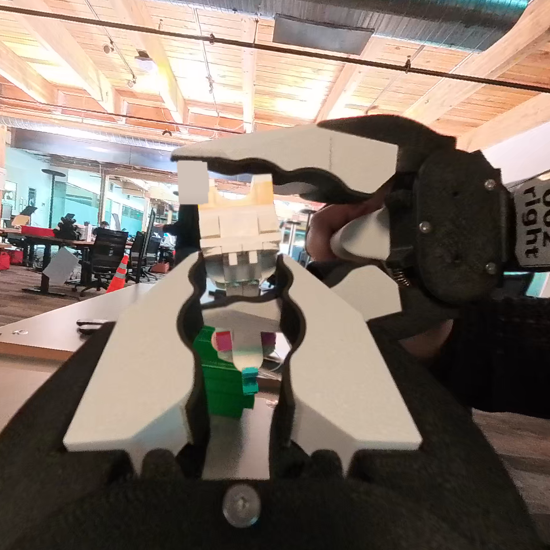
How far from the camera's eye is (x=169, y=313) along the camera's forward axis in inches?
3.67

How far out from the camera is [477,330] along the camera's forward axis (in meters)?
0.311

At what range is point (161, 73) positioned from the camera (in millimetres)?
4235

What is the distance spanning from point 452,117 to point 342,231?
20.462ft

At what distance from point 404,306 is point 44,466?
14.8 cm

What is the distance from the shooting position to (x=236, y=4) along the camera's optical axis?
7.328ft

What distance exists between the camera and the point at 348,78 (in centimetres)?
404.3

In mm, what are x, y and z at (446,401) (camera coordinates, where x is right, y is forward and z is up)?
(38, 74, -28)

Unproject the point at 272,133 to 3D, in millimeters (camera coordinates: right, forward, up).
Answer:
(-2, 139, 60)

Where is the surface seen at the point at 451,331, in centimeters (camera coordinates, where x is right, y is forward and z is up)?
(15.7, 30.3, -5.3)

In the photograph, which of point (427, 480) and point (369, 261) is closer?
point (427, 480)

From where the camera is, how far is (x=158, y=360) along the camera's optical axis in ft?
0.253

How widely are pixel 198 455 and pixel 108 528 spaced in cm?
44.7

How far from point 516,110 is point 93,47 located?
5.906m

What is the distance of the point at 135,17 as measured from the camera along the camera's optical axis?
10.889 feet

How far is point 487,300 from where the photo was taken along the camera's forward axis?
0.325 m

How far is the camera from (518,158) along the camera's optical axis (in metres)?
4.652

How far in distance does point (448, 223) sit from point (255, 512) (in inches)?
5.99

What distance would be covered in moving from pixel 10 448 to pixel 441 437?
0.085 meters
